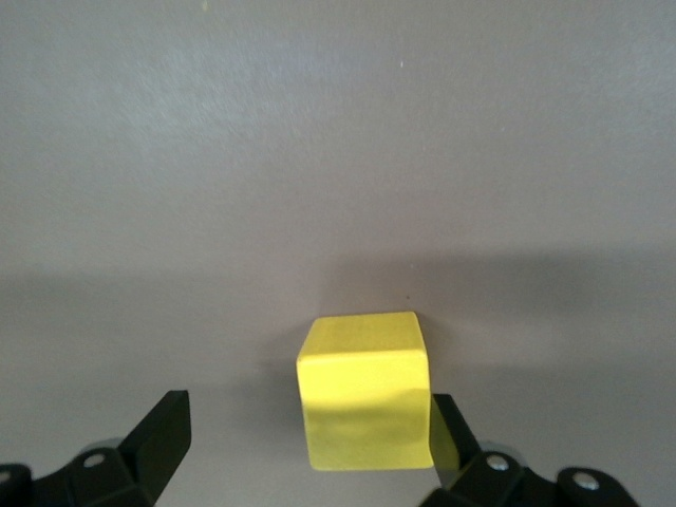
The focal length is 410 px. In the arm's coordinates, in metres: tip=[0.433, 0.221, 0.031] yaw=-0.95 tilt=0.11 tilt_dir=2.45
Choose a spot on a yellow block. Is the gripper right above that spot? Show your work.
Yellow block: at (368, 407)
Where the gripper would land: (313, 403)
Error right in the picture: about 0.022 m
Error up in the picture: about 0.006 m
Picture right, in the arm's axes = (cos(yaw), sin(yaw)) = (cos(-0.95), sin(-0.95)) = (0.582, -0.813)
Picture up, in the arm's axes = (-sin(yaw), cos(yaw)) = (0.813, 0.582)
Move = error right * picture right + error up * picture up = 0.022 * (0.582, -0.813) + 0.006 * (0.813, 0.582) = (0.018, -0.014) m
Target = tip + move = (0.433, 0.221) + (0.018, -0.014) = (0.451, 0.207) m
Length of the move = sqrt(0.018^2 + (-0.014)^2) = 0.023 m
Lined up (within 0.02 m)? 0.023 >= 0.02, so no
